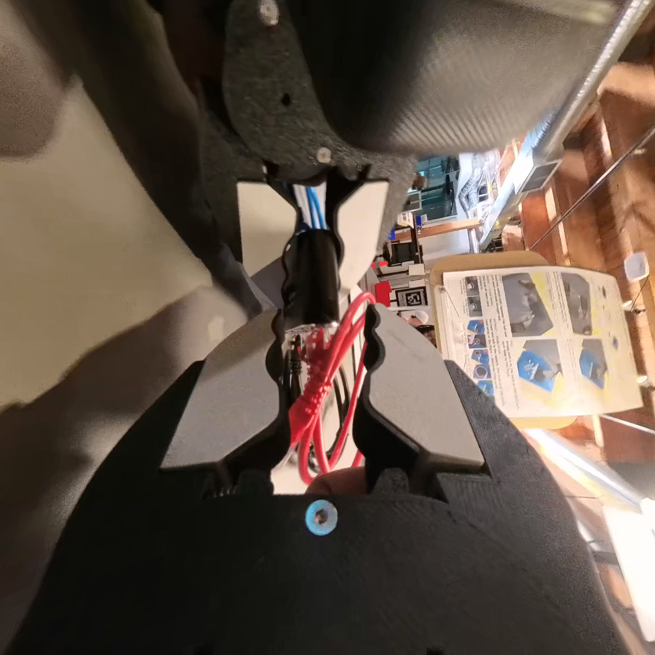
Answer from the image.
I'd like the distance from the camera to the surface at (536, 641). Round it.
4 cm, roughly.
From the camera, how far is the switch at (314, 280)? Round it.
Maybe 14 cm.
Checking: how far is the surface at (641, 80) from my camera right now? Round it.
I'd say 275 cm.
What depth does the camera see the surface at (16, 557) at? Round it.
The depth is 7 cm.
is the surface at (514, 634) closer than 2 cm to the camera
No
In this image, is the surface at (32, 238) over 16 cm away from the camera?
No
